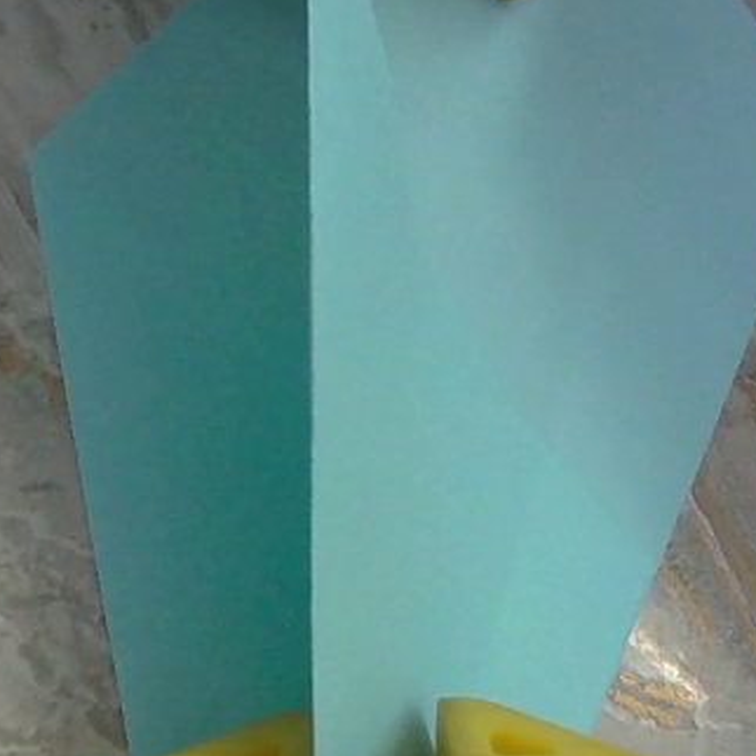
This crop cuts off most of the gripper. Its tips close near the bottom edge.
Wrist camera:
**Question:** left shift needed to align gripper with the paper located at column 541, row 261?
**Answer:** No

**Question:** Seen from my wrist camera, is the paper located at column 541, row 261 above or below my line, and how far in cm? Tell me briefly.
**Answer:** 3.7cm up.

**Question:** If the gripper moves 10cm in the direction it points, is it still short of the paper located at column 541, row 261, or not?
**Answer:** No

